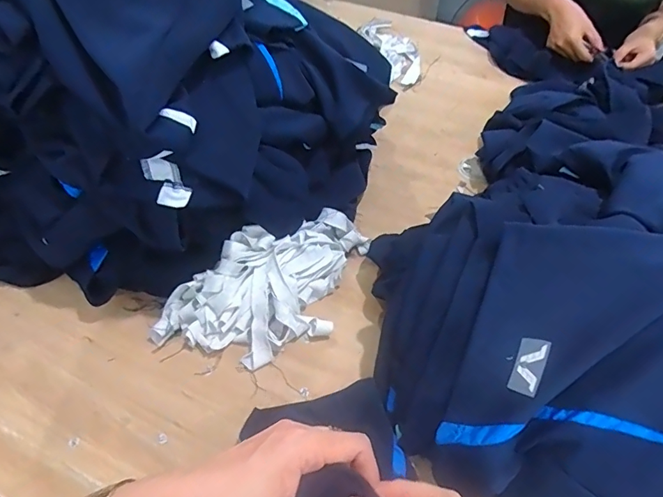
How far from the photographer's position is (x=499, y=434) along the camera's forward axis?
38.7cm

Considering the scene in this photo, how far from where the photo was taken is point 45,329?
0.556m

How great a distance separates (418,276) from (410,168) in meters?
0.338

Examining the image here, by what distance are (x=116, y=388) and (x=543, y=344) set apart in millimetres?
458

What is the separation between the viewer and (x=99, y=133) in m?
0.455

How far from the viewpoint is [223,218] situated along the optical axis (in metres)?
0.517

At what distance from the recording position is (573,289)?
418mm

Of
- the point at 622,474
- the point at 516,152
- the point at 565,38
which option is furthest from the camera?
the point at 565,38

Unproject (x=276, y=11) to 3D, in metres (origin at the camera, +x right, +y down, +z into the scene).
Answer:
(-0.070, -0.304, 0.573)

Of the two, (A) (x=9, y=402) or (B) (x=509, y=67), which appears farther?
(B) (x=509, y=67)

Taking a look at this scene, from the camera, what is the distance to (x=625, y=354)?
0.390m

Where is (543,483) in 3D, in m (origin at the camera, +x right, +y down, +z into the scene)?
(0.181, 0.200, 0.382)

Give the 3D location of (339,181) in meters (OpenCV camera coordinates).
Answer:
(0.012, -0.099, 0.657)

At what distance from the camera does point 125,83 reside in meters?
0.415

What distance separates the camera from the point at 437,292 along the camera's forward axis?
1.515 ft

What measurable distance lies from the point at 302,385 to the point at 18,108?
0.422 meters

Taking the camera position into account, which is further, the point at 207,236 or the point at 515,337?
the point at 207,236

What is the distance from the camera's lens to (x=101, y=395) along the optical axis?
0.504 meters

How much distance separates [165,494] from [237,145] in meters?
0.352

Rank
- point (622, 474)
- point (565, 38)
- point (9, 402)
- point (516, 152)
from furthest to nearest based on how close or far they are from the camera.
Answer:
point (565, 38) > point (516, 152) > point (9, 402) > point (622, 474)

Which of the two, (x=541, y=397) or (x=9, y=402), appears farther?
(x=9, y=402)

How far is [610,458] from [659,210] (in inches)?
9.61

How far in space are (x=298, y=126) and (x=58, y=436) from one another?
0.448 m
